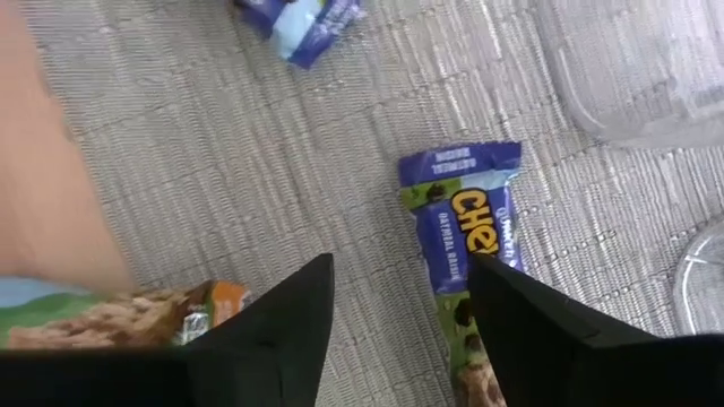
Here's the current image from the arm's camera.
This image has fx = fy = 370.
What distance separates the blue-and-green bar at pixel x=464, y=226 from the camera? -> Roughly 12.5 centimeters
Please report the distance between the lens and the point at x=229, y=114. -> Roughly 13.4 centimeters
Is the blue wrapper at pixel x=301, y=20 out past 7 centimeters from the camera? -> Yep
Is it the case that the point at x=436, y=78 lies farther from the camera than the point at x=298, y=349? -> Yep
